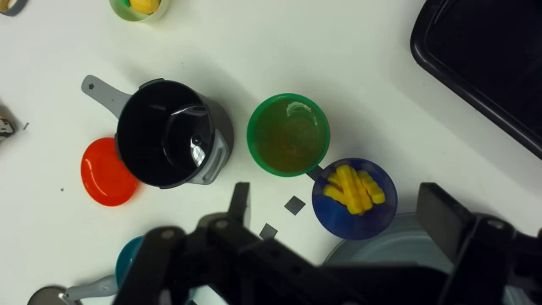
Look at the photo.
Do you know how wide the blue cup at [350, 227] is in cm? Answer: My estimate is 8.5 centimetres.
